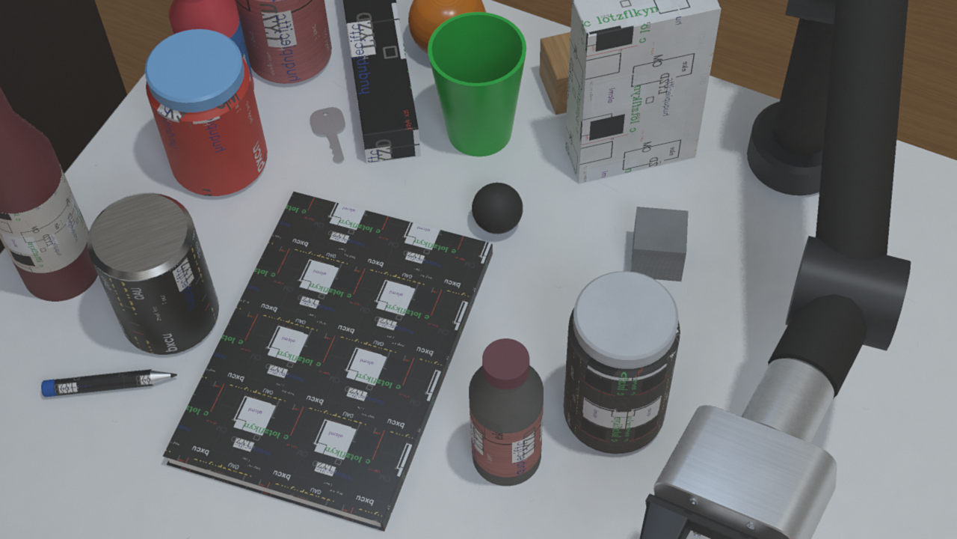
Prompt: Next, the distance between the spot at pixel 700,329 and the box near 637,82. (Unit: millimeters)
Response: Approximately 189 mm

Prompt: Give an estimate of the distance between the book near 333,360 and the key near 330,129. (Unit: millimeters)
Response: Approximately 225 mm

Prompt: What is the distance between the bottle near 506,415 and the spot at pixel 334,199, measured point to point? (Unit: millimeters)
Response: Approximately 298 mm

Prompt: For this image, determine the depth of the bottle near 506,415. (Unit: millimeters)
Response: Approximately 919 mm

